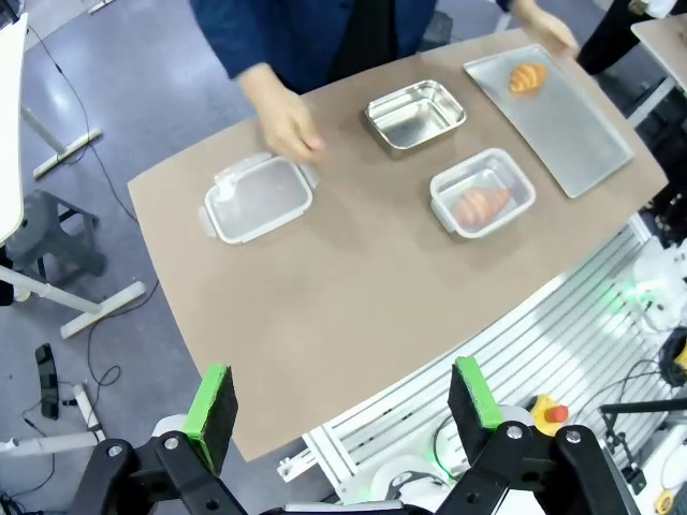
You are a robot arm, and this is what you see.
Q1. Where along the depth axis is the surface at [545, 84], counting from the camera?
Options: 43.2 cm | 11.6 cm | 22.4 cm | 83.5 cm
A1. 83.5 cm

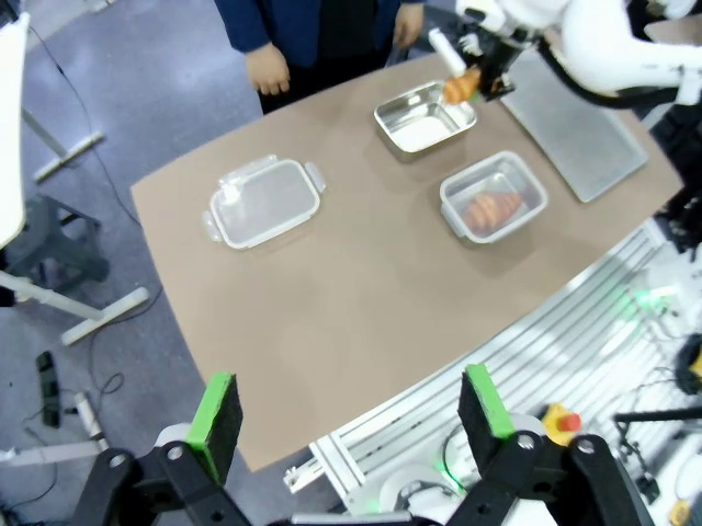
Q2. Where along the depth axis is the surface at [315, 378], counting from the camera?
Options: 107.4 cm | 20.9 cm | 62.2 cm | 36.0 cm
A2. 62.2 cm

